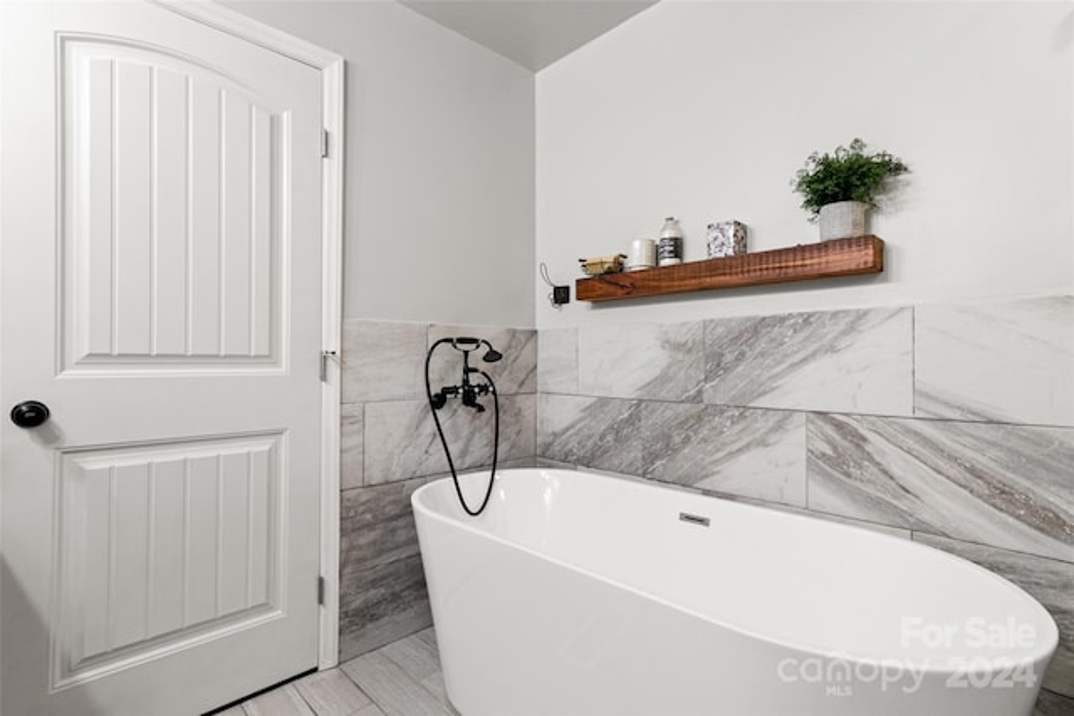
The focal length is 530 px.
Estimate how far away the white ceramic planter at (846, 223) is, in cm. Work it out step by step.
Edge pixels: (816, 221), (868, 221)
Real span ≈ 15.7 cm
Span in the image = 868 - 816 = 52 px
Depth = focal length · real span / span in the image = 530 · 15.7 / 52 = 160.0 cm
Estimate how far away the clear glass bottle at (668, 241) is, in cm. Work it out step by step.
Edge pixels: (670, 216), (671, 265)
Real span ≈ 19.4 cm
Span in the image = √((671 - 670)² + (265 - 216)²) = 49 px
Depth = focal length · real span / span in the image = 530 · 19.4 / 49 = 209.8 cm
